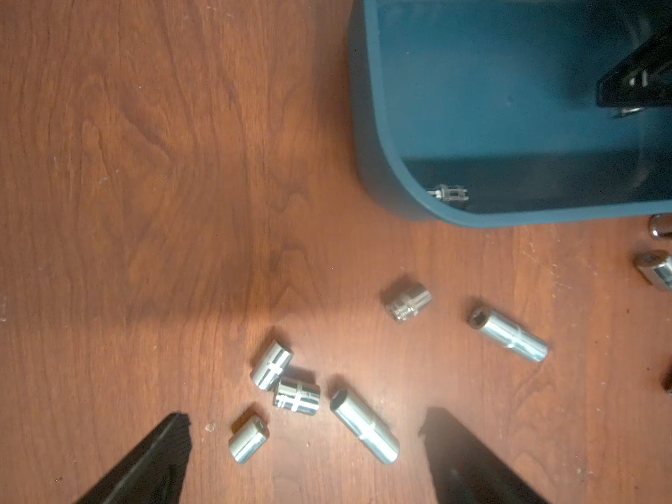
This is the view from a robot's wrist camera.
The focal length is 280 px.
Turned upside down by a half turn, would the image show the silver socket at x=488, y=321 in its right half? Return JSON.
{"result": "no"}
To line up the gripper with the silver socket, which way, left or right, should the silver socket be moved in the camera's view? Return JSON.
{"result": "left"}
